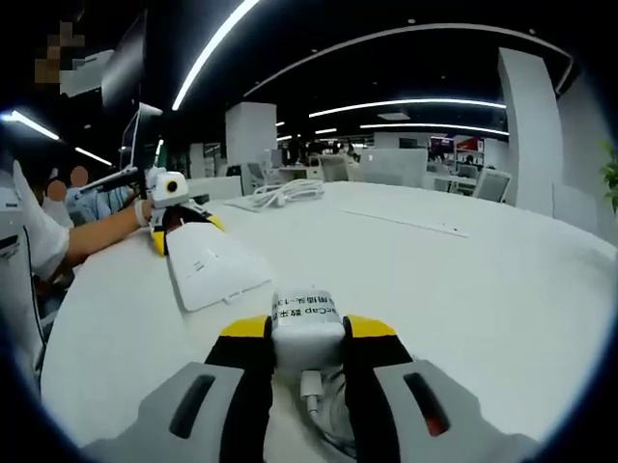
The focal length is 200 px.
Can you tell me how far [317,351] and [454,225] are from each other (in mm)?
397

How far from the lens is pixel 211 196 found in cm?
202.1

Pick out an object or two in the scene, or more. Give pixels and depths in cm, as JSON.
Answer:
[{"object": "white charger", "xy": [304, 323], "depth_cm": 9.2}]

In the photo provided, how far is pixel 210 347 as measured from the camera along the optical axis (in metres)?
0.116

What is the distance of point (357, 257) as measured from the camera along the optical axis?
0.247 meters

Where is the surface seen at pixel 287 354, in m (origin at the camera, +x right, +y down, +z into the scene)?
(-0.010, 0.059, 0.084)

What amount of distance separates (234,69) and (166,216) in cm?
410.5

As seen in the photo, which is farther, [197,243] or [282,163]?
[282,163]

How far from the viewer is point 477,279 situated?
0.168m

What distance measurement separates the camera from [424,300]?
15.6 centimetres

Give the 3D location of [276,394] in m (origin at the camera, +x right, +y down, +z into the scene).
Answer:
(-0.018, 0.092, 0.086)

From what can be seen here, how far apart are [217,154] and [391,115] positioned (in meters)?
4.892

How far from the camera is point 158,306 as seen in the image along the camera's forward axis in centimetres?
15.2

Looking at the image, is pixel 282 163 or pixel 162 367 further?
pixel 282 163

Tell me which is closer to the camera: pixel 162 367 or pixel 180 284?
pixel 162 367

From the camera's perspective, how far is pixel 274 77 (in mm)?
3232

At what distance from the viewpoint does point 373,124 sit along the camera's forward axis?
4896 millimetres

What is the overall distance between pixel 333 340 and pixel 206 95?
5379 mm
